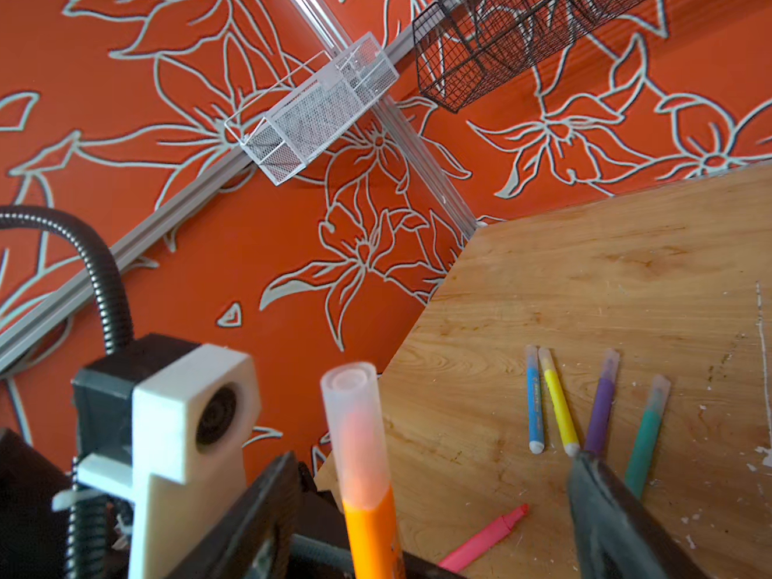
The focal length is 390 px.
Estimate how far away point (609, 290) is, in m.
0.512
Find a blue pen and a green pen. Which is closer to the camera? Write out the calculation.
Blue pen: at (531, 350), depth ≈ 51.1 cm
Green pen: at (655, 406), depth ≈ 35.9 cm
Depths: 35.9 < 51.1
Answer: green pen
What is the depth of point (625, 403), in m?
0.391
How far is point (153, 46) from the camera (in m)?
0.604
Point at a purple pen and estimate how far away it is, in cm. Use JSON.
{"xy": [605, 394], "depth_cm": 39.9}
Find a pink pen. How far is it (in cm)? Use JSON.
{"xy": [496, 532], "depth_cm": 37.5}
